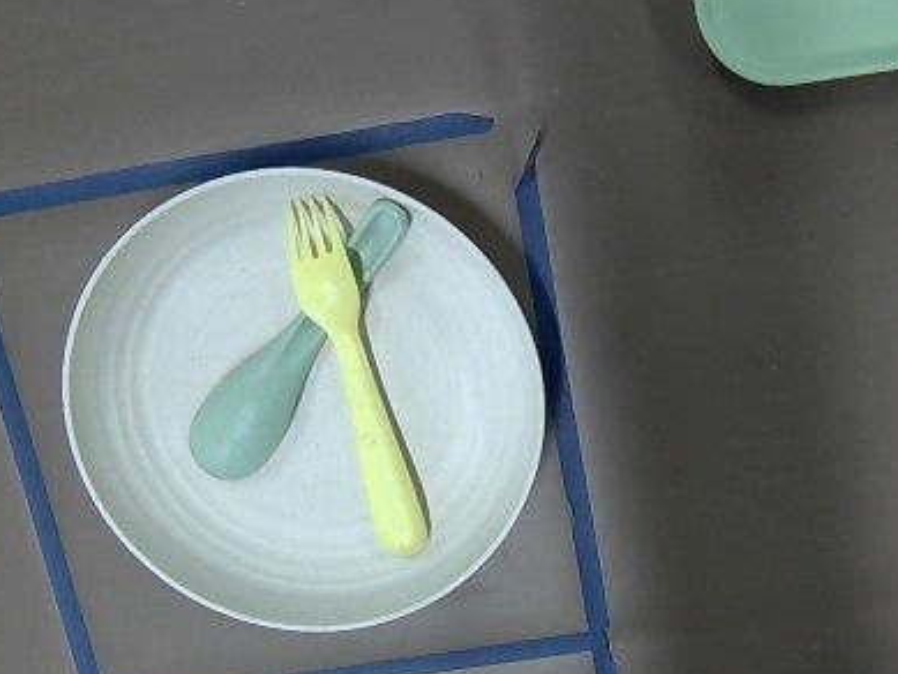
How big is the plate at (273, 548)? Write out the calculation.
Actual size ~ 20.4 cm
Edges: (63, 399), (543, 399)
Apparent size = 543 - 63 = 480 px
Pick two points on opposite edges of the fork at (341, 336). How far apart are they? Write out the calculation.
Actual size ~ 16.0 cm
Edges: (299, 199), (410, 554)
Apparent size = sqrt((410 - 299)**2 + (554 - 199)**2) = 372 px
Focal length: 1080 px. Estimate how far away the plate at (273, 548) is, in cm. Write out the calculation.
Distance = focal length * actual size / apparent size = 1080 * 20.4 / 480 = 45.9 cm
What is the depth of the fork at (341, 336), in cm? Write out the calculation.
Distance = focal length * actual size / apparent size = 1080 * 16.0 / 372 = 46.5 cm
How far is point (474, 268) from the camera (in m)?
0.455
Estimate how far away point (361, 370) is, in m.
0.459
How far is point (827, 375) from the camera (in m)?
0.474
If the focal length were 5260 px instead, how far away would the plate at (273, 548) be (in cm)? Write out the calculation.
Distance = focal length * actual size / apparent size = 5260 * 20.4 / 480 = 223.5 cm
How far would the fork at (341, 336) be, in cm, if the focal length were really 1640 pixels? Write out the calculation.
Distance = focal length * actual size / apparent size = 1640 * 16.0 / 372 = 70.5 cm
